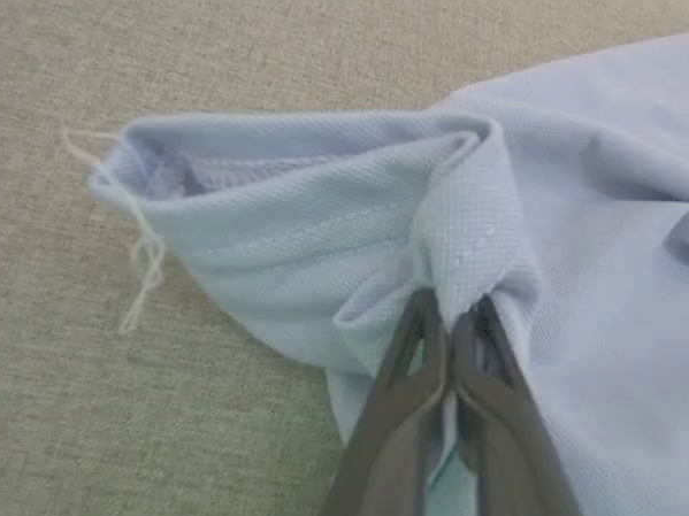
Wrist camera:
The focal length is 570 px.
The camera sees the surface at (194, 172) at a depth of 134 millimetres.
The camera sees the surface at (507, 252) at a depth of 96 millimetres.
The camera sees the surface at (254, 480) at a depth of 132 millimetres.
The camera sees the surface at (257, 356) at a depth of 144 millimetres.
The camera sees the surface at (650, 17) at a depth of 263 millimetres.
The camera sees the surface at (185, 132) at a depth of 130 millimetres.
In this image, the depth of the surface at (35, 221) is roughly 151 millimetres.
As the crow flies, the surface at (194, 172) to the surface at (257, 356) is 47 millimetres.
